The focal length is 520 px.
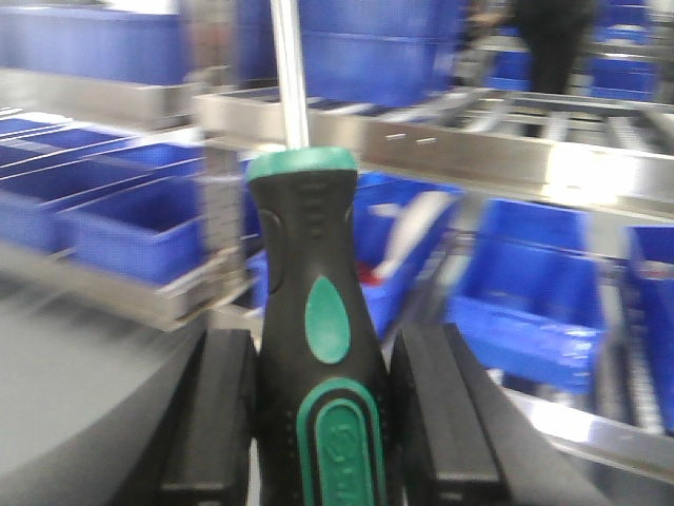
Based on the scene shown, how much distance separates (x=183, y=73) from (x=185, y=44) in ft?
0.212

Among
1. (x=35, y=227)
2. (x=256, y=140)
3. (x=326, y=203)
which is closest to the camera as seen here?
(x=326, y=203)

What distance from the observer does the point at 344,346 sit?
103 millimetres

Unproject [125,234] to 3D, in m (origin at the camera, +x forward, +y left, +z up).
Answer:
(1.388, 0.531, -0.012)

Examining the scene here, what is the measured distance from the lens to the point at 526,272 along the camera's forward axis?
1486 millimetres

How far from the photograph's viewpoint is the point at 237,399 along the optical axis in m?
0.091

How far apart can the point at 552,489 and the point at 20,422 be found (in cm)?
172.6

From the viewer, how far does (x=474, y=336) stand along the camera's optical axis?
113.9 cm

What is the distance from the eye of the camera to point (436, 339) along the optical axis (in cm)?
10.5

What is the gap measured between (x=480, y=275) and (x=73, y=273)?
3.831 ft

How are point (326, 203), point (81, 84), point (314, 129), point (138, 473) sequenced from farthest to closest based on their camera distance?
point (81, 84) → point (314, 129) → point (326, 203) → point (138, 473)

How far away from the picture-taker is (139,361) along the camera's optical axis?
1.677 m

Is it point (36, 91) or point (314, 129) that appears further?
point (36, 91)

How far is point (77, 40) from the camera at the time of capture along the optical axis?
3.882 feet

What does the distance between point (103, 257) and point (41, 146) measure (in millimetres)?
1027

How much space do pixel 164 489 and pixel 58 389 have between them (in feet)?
5.732

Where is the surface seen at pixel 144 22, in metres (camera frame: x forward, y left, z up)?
(1.140, 0.394, 0.451)

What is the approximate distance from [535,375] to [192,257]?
0.914m

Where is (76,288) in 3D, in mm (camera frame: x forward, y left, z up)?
(1511, 720, -168)

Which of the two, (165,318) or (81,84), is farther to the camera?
(165,318)

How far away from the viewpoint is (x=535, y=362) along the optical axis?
1.099 meters

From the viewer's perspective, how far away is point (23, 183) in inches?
69.62
